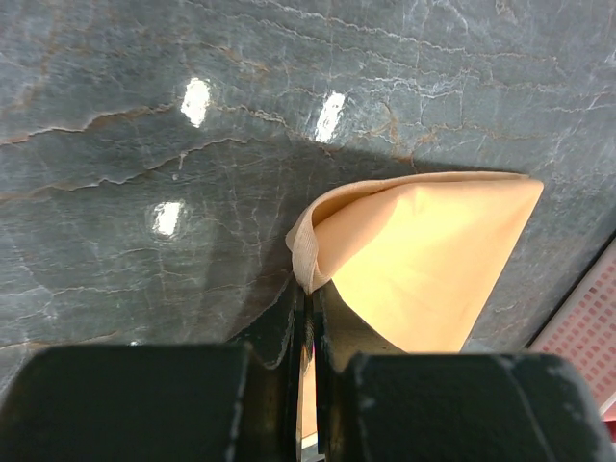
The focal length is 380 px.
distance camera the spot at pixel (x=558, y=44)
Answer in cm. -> 21.8
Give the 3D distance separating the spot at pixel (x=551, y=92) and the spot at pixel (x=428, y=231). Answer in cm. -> 12.3
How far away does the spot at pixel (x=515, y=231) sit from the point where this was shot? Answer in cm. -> 27.2
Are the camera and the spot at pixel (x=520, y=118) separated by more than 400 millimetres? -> no
